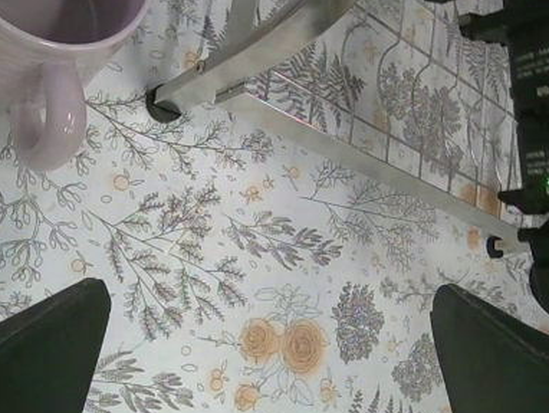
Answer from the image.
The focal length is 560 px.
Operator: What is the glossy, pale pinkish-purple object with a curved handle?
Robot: It is a mug.
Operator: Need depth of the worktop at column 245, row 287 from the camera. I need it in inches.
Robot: 14.9 in
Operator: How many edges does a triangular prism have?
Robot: A triangular prism has nine edges.
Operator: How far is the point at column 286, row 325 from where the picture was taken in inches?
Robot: 15.6 in
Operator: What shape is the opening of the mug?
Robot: Round
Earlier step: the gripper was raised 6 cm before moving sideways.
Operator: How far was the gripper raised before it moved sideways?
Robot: The gripper was raised 6 cm.
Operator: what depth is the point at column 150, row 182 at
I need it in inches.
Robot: 13.4 in
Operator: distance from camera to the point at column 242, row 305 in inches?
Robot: 14.7 in
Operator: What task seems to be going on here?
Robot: Possibly putting a cup on a rack
